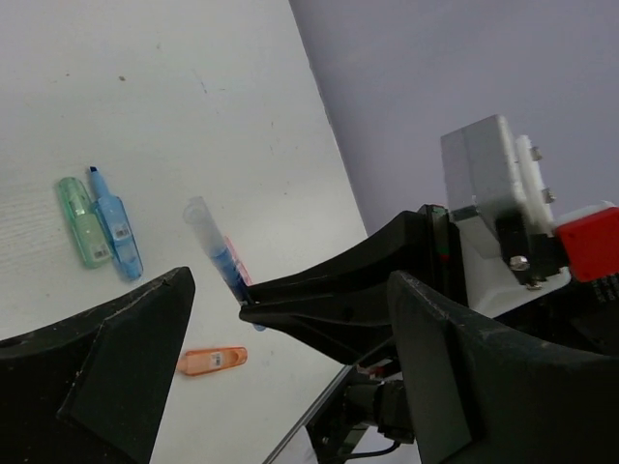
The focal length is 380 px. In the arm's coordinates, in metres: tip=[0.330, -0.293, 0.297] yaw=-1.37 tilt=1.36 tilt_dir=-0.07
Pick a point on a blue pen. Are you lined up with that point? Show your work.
Blue pen: pixel (110, 213)
Where the gripper would land, going straight down: (41, 324)
Gap right in the image ~ 0.032 m
Gap up in the image ~ 0.107 m
Image right, in the arm's axes = (cos(yaw), sin(yaw)) = (cos(-1.37), sin(-1.37)) = (0.199, -0.980)
Image up, in the arm's axes = (-sin(yaw), cos(yaw)) = (0.980, 0.199)
Move = gap right * image right + gap up * image up = 0.032 * (0.199, -0.980) + 0.107 * (0.980, 0.199) = (0.111, -0.010) m
New position = tip + move = (0.330, -0.293) + (0.111, -0.010) = (0.441, -0.303) m
Distance to move = sqrt(0.111**2 + (-0.010)**2) = 0.111 m
Lined up (within 0.02 m)? 0.111 >= 0.02, so no
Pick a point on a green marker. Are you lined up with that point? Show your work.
Green marker: pixel (73, 197)
Where the gripper would land, going straight down: (41, 324)
Gap right in the image ~ -0.002 m
Gap up in the image ~ 0.112 m
Image right, in the arm's axes = (cos(yaw), sin(yaw)) = (cos(-1.37), sin(-1.37)) = (0.199, -0.980)
Image up, in the arm's axes = (-sin(yaw), cos(yaw)) = (0.980, 0.199)
Move = gap right * image right + gap up * image up = -0.002 * (0.199, -0.980) + 0.112 * (0.980, 0.199) = (0.109, 0.024) m
New position = tip + move = (0.330, -0.293) + (0.109, 0.024) = (0.439, -0.269) m
Distance to move = sqrt(0.109**2 + 0.024**2) = 0.112 m
Lined up (within 0.02 m)? 0.112 >= 0.02, so no
